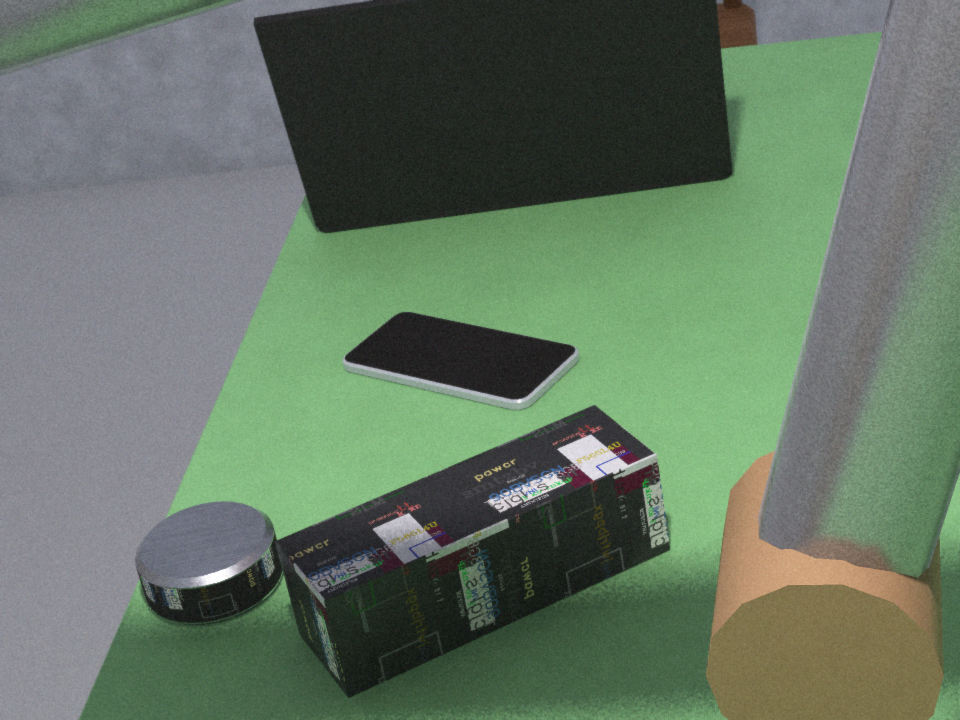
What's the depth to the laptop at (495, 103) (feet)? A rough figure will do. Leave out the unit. 5
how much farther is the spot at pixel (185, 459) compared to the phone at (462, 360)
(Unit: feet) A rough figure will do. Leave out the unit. 5
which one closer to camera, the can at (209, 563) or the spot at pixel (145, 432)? can at (209, 563)
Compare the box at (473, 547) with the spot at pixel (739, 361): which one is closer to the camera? box at (473, 547)
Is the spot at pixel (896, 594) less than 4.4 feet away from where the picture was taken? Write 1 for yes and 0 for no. 1
